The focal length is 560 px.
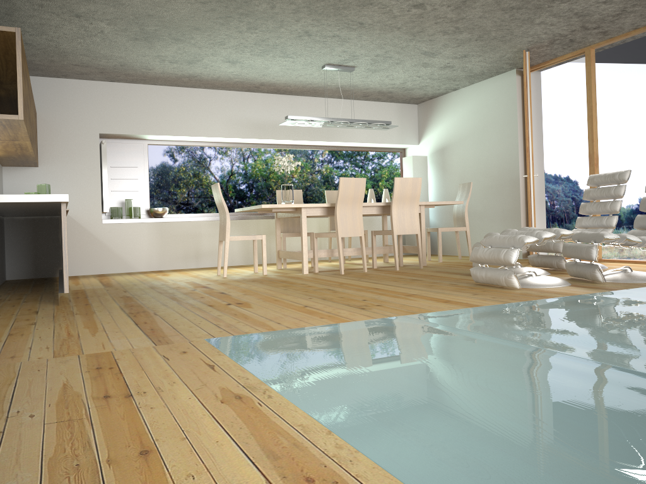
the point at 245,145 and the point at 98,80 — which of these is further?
the point at 245,145

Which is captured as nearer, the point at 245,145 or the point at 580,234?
the point at 580,234

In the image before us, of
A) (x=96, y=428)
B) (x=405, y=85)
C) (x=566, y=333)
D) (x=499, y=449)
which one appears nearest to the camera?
(x=499, y=449)

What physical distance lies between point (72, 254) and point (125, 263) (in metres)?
0.63

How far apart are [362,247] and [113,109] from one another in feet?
12.2

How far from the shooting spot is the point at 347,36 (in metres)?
5.72

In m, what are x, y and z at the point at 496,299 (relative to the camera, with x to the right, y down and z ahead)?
(1.13, 0.48, 3.64)

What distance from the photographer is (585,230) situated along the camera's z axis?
5754 mm

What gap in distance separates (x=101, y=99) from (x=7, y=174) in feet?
4.74

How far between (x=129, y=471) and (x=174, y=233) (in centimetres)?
646

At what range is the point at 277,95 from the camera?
26.6 ft

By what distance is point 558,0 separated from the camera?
4983 mm

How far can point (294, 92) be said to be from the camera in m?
8.07

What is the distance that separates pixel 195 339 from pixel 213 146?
585cm

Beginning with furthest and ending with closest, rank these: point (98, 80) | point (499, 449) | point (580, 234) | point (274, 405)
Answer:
point (98, 80)
point (580, 234)
point (274, 405)
point (499, 449)

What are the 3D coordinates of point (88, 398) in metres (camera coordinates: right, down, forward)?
(-0.74, 0.54, 1.75)

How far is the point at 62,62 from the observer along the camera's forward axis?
628 cm

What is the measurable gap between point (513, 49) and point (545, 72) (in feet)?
54.0

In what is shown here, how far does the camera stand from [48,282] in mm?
6078

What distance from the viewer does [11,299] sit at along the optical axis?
4.61 meters

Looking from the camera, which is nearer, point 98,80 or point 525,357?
point 525,357

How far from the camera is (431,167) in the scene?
886cm

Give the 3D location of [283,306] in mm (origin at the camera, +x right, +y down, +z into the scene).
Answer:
(-256, 528, 3629)
